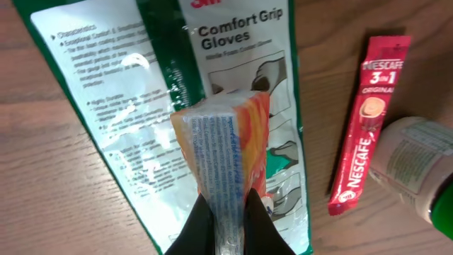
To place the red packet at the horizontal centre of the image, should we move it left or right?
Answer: left
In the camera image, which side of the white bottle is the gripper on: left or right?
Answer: left
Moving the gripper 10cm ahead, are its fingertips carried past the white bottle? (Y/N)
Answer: Y
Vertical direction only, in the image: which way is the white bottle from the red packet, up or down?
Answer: down
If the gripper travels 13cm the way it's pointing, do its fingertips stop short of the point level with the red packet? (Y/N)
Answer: N
